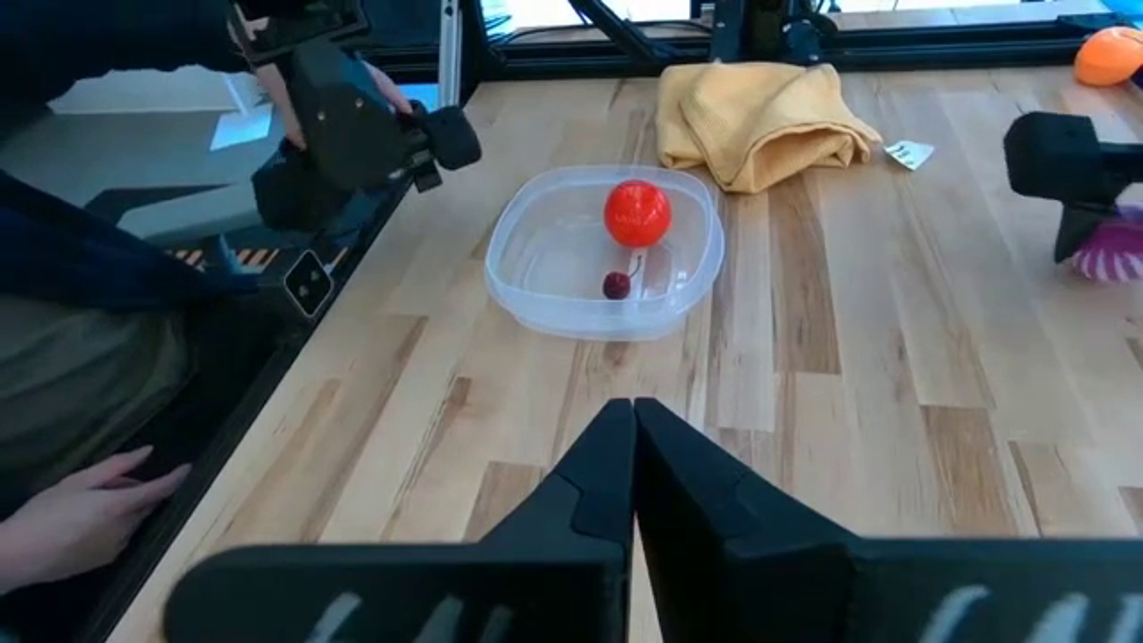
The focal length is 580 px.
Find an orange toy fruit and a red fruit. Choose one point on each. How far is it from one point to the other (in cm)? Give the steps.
Orange toy fruit: at (636, 213), depth ≈ 46.1 cm
Red fruit: at (617, 283), depth ≈ 45.1 cm
Gap in the image plane ≈ 5.8 cm
Depth gap = 46.1 − 45.1 = 1.0 cm
Distance = √(gap in the image plane² + depth gap²) = √(5.8² + 1.0²) = 5.9 cm
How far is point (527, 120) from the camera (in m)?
0.689
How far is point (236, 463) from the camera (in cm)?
39.4
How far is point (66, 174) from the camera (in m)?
2.464
